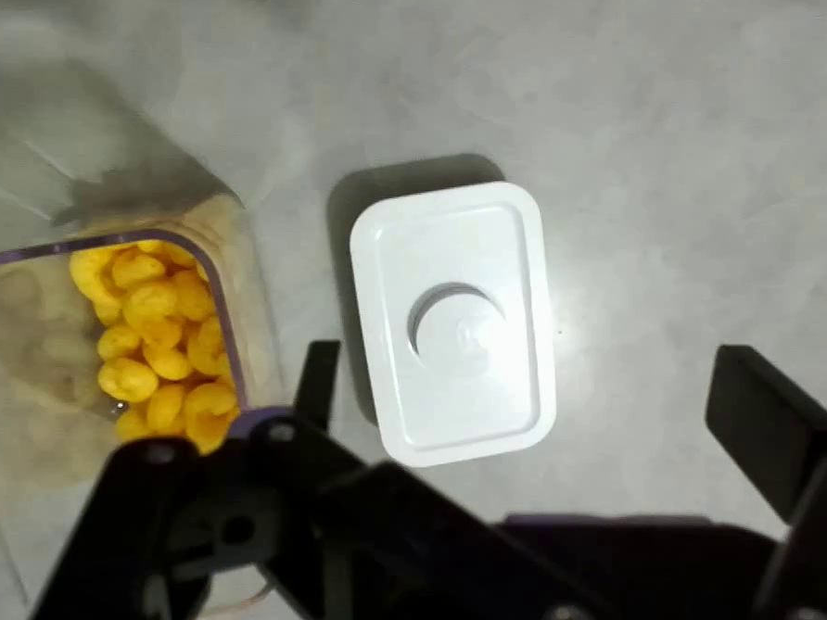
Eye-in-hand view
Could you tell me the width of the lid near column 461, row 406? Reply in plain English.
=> The real width of the lid near column 461, row 406 is roughly 11.0 centimeters.
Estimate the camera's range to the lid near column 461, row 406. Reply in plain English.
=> The z-distance from the camera to the lid near column 461, row 406 is 42.7 centimeters.
